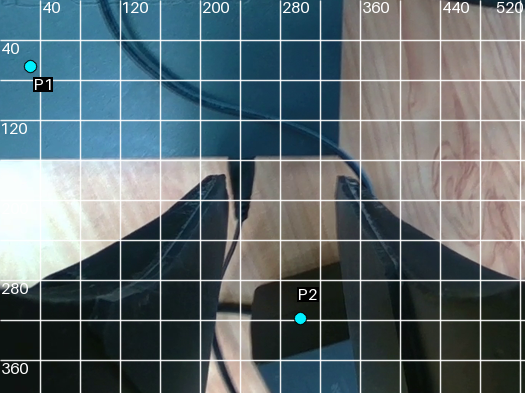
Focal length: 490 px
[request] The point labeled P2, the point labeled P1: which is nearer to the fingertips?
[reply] the point labeled P2
